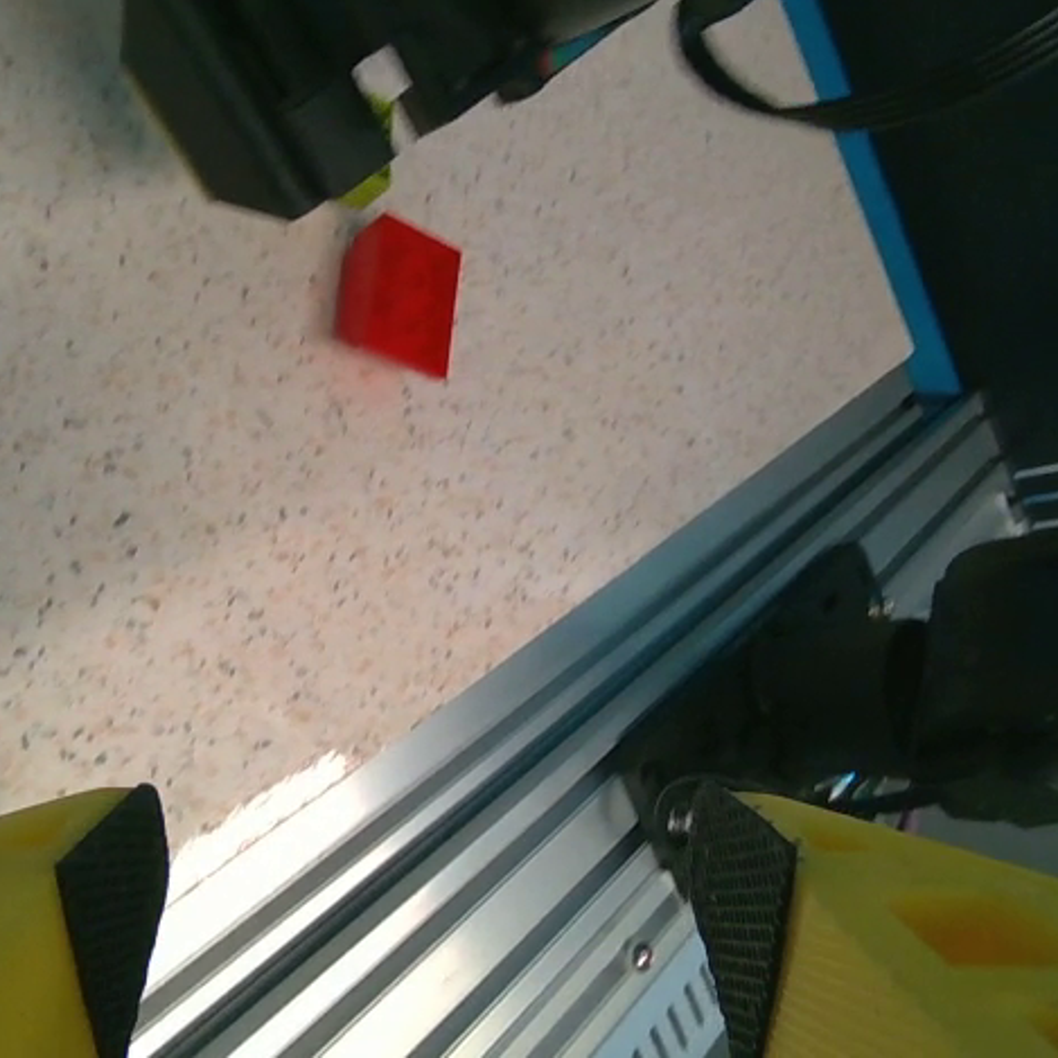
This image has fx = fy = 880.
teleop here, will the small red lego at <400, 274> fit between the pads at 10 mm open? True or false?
False
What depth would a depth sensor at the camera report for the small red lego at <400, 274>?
279 mm
